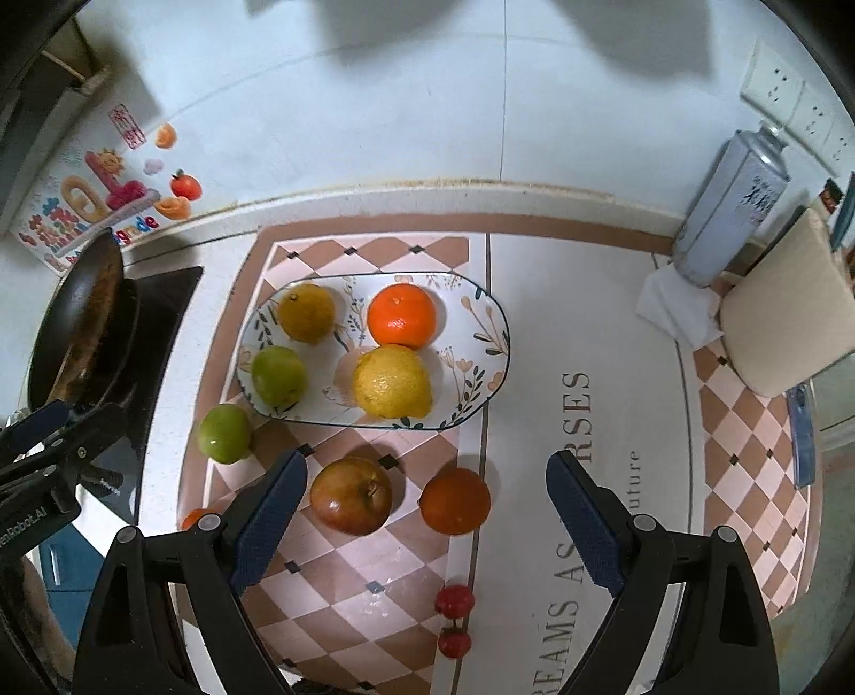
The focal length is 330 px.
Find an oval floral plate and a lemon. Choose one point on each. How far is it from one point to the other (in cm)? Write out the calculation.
Oval floral plate: at (481, 321), depth ≈ 31.4 cm
Lemon: at (393, 381), depth ≈ 25.0 cm
Difference across the image ≈ 9.5 cm
Depth difference = 31.4 - 25.0 = 6.4 cm
Distance = √(difference across the image² + depth difference²) = √(9.5² + 6.4²) = 11.5 cm
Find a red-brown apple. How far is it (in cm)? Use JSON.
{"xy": [351, 495], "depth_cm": 22.7}
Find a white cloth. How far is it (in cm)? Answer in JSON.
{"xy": [674, 310], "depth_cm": 30.1}
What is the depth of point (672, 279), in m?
0.321
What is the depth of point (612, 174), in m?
0.302
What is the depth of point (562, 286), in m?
0.339
